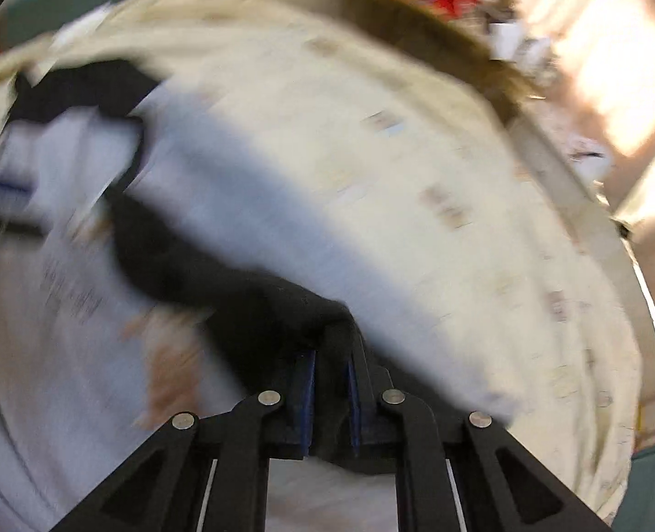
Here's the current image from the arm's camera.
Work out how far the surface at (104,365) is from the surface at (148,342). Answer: 1.2 in
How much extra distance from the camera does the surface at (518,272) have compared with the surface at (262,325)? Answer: 4.8 in
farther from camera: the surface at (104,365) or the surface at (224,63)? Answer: The surface at (224,63)
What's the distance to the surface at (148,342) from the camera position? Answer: 4.7 in
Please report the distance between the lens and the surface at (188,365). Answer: 4.7 in
